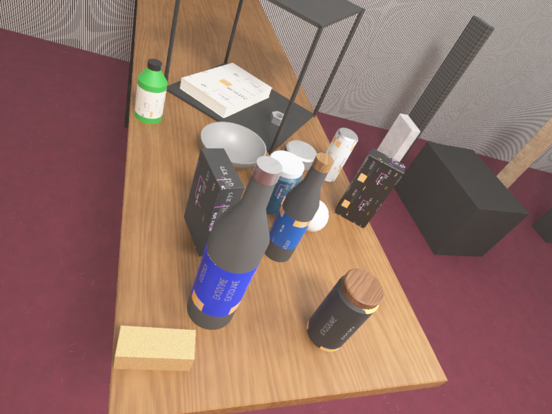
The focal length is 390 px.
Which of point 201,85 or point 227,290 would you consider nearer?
point 227,290

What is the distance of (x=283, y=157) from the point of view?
76.8cm

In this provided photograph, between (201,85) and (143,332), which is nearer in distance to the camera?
(143,332)

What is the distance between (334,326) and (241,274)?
18.1 cm

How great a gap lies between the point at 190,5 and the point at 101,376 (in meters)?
1.427

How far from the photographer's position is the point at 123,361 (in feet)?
1.623

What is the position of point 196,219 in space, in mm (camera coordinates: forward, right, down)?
(669, -137, 21)

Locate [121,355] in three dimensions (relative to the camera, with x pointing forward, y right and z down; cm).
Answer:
(48.5, -19.5, 18.6)

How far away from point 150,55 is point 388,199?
6.720ft

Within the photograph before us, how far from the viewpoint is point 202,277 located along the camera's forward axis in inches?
20.70

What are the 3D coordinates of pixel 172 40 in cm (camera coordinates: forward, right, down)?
(93.1, -24.9, -40.2)

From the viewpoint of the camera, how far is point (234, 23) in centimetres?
115.5

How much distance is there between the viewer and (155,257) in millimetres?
648

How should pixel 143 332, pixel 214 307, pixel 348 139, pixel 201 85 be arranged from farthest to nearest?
pixel 201 85 > pixel 348 139 > pixel 214 307 > pixel 143 332

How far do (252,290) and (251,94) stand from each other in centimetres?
61.6

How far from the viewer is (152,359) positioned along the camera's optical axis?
1.639 ft

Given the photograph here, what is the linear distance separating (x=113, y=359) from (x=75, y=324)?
1.110 m

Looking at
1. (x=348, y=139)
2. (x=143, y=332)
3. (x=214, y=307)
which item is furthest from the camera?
(x=348, y=139)

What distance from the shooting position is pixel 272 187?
1.410 ft

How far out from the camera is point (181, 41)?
126.2 centimetres

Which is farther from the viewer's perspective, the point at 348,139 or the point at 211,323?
the point at 348,139

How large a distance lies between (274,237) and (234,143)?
0.330 metres

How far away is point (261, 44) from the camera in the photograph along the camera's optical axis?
1472 mm
